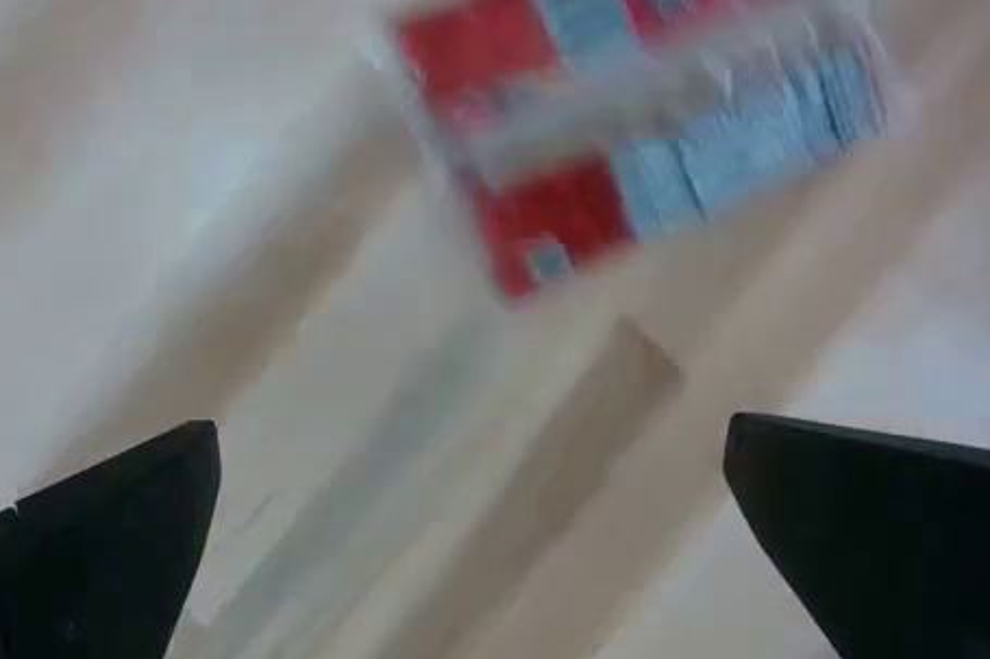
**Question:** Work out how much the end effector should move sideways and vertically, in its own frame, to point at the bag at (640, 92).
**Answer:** The gripper should go 7.8 centimetres right and 4.9 centimetres up.

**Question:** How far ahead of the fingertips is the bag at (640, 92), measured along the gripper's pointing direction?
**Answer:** Approximately 18.5 centimetres.

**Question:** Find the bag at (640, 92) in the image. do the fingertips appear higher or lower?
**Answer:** In the image, the fingertips appear lower than the bag at (640, 92).

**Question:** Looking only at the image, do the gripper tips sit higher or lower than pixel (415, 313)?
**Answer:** In the image, the gripper tips appear lower than pixel (415, 313).

